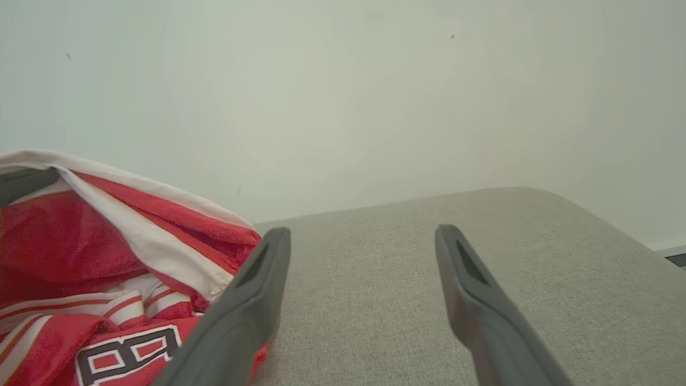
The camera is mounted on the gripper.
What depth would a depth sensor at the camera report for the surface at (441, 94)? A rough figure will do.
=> 24 inches
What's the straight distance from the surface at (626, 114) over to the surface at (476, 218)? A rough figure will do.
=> 17 inches
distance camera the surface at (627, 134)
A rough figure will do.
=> 25 inches
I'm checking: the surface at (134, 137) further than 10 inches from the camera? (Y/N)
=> Y
